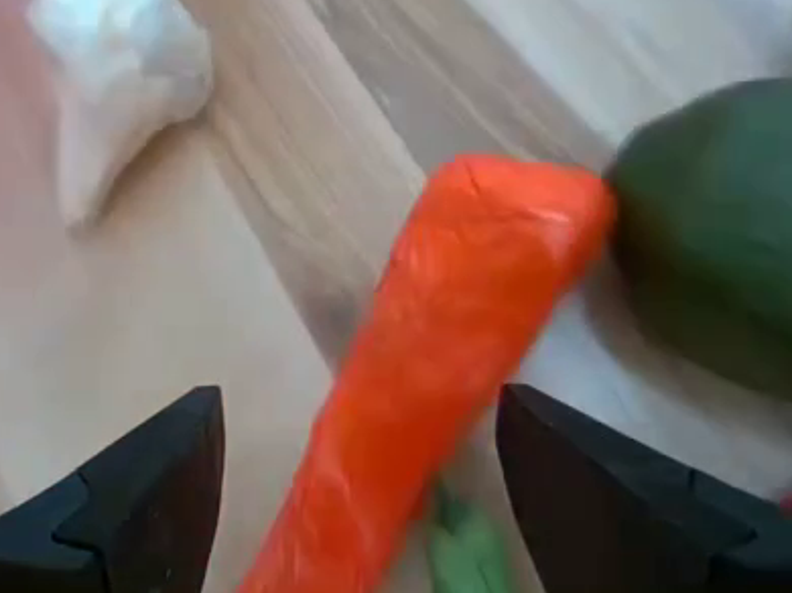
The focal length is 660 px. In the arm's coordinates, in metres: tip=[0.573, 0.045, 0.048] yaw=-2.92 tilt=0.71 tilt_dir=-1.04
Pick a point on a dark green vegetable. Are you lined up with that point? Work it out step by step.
Dark green vegetable: pixel (780, 240)
Going straight down, the gripper lands at: (381, 426)
Offset right in the picture ≈ 0.066 m
Offset up in the picture ≈ 0.026 m
Picture right, in the arm's axes = (cos(yaw), sin(yaw)) = (cos(-2.92), sin(-2.92)) = (-0.976, -0.220)
Picture up, in the arm's axes = (-sin(yaw), cos(yaw)) = (0.220, -0.976)
Move = offset right × picture right + offset up × picture up = 0.066 × (-0.976, -0.220) + 0.026 × (0.220, -0.976) = (-0.059, -0.040) m
Target = tip + move = (0.573, 0.045) + (-0.059, -0.040) = (0.514, 0.005) m
Distance to move = √((-0.059)² + (-0.040)²) = 0.071 m
Lined up (within 0.02 m)? 0.071 ≥ 0.02, so no
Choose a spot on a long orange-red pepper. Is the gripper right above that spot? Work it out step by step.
Long orange-red pepper: pixel (425, 374)
Going straight down, the gripper lands at: (381, 426)
Offset right in the picture ≈ 0.009 m
Offset up in the picture ≈ 0.009 m
Picture right, in the arm's axes = (cos(yaw), sin(yaw)) = (cos(-2.92), sin(-2.92)) = (-0.976, -0.220)
Picture up, in the arm's axes = (-sin(yaw), cos(yaw)) = (0.220, -0.976)
Move = offset right × picture right + offset up × picture up = 0.009 × (-0.976, -0.220) + 0.009 × (0.220, -0.976) = (-0.007, -0.011) m
Target = tip + move = (0.573, 0.045) + (-0.007, -0.011) = (0.566, 0.034) m
Distance to move = √((-0.007)² + (-0.011)²) = 0.013 m
Lined up (within 0.02 m)? 0.013 < 0.02, so yes
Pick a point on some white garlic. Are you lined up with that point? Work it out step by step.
White garlic: pixel (120, 57)
Going straight down, the gripper lands at: (381, 426)
Offset right in the picture ≈ -0.055 m
Offset up in the picture ≈ 0.084 m
Picture right, in the arm's axes = (cos(yaw), sin(yaw)) = (cos(-2.92), sin(-2.92)) = (-0.976, -0.220)
Picture up, in the arm's axes = (-sin(yaw), cos(yaw)) = (0.220, -0.976)
Move = offset right × picture right + offset up × picture up = -0.055 × (-0.976, -0.220) + 0.084 × (0.220, -0.976) = (0.072, -0.070) m
Target = tip + move = (0.573, 0.045) + (0.072, -0.070) = (0.645, -0.025) m
Distance to move = √(0.072² + (-0.070)²) = 0.100 m
Lined up (within 0.02 m)? 0.100 ≥ 0.02, so no
